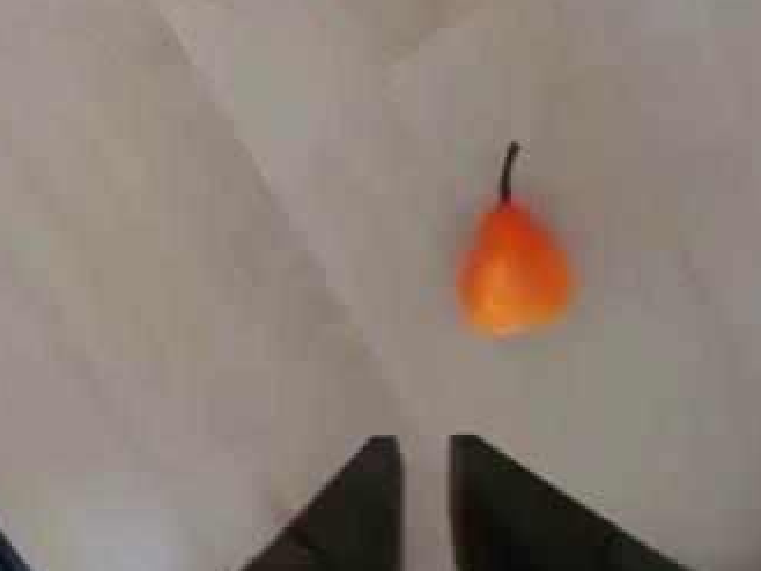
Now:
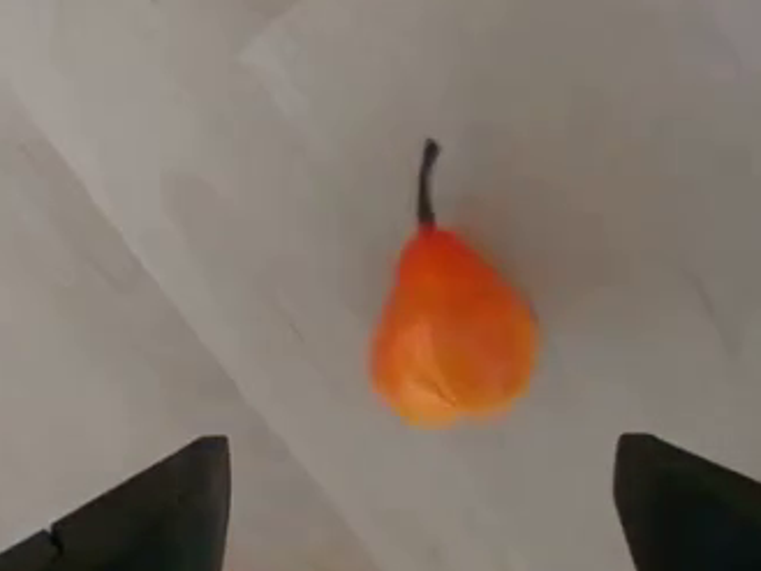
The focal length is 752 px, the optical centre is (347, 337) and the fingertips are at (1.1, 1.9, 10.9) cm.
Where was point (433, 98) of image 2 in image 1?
[515, 116]
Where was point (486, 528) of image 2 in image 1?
[522, 426]
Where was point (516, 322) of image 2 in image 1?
[563, 267]
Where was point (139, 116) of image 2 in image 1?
[300, 110]
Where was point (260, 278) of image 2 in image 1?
[374, 230]
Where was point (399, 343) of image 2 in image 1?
[484, 274]
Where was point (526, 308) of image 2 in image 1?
[568, 261]
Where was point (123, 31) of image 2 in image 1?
[298, 52]
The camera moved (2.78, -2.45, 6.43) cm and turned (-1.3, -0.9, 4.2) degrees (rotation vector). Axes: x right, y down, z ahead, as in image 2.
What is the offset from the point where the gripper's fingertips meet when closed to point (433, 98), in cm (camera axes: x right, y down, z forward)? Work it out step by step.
In image 1: (515, 116)
Lens distortion: small
Without the rotation = (515, 116) rotated by (1.3, 0.9, -4.2) degrees = (511, 84)
Shift in x = 511 - 433 = 78 px
Pixels from centre = 511 - 347 = 164 px
Depth = (focal length × move right - pixels from centre × move ahead) / shift = (752 × 2.78 - 164 × 6.43) / 78 = (2090.56 - 1054.52) / 78 = 1036.04 / 78 = 13.3 cm
Right of the camera = (x - centre x) × depth / focal length = (433 - 347) × 13.3 / 752 = 1.5 cm
Down from the camera = (y - centre y) × depth / focal length = (98 - 337) × 13.3 / 752 = -4.2 cm
From the fingertips = (right, down, depth) - fingertips = (1.5, -4.2, 13.3) - (1.1, 1.9, 10.9) = (0.4, -6.1, 2.4) cm
Between the fingers? no
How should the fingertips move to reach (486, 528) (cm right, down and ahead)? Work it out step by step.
In image 1: (522, 426)
Lens distortion: small
Without the rotation = (522, 426) rotated by (1.3, 0.9, -4.2) degrees = (540, 396)
Shift in y = 396 - 528 = -132 px
Pixels from centre = 396 - 337 = 59 px
Depth = (focal length × move down - pixels from centre × move ahead) / shift = (752 × (-2.45) - 59 × 6.43) / (-132) = (-1842.4 - 379.37) / (-132) = -2221.77 / (-132) = 16.8 cm
Right of the camera = (x - centre x) × depth / focal length = (486 - 347) × 16.8 / 752 = 3.1 cm
Down from the camera = (y - centre y) × depth / focal length = (528 - 337) × 16.8 / 752 = 4.3 cm
From the fingertips = (right, down, depth) - fingertips = (3.1, 4.3, 16.8) - (1.1, 1.9, 10.9) = (2.0, 2.4, 5.9) cm
Between the fingers? no
